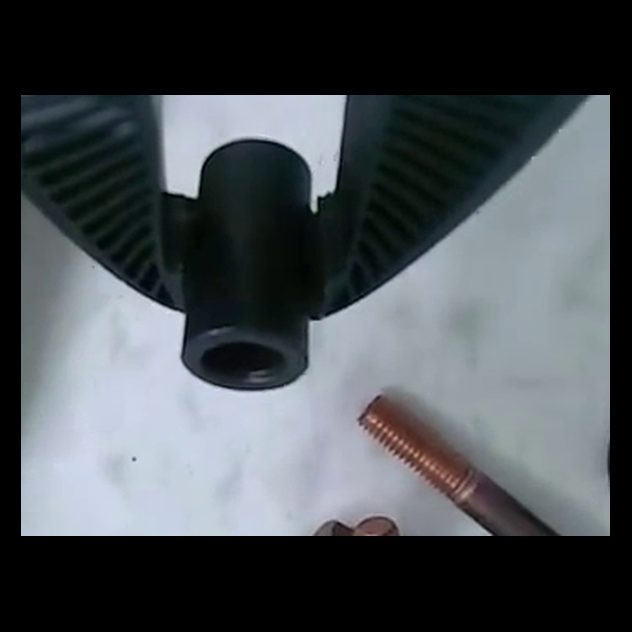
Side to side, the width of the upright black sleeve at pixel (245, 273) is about 0.020 m.
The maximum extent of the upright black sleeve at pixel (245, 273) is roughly 0.041 m.
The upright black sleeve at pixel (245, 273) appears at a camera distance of 0.115 m.
